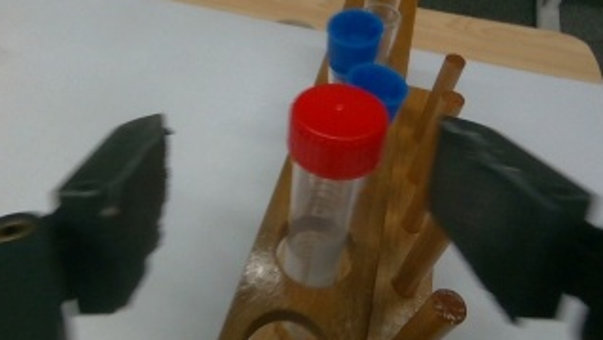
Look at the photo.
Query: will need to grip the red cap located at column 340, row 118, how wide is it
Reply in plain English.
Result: The red cap located at column 340, row 118: about 0.8 inches.
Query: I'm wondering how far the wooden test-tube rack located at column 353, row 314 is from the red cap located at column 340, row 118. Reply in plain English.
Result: 2.1 inches
